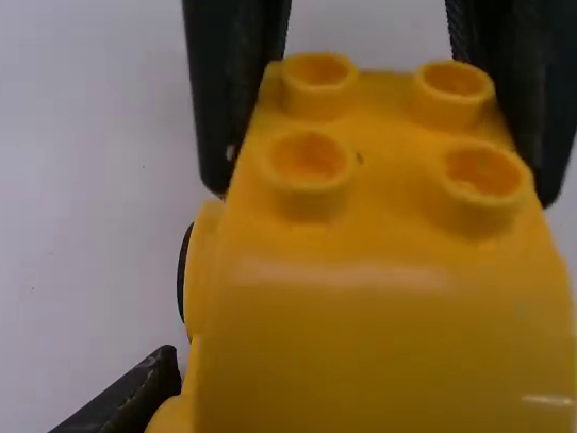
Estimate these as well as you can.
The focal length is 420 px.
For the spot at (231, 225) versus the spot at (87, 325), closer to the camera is the spot at (231, 225).
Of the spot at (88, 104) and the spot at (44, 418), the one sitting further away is the spot at (88, 104).
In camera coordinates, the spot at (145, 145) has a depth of 141 millimetres.
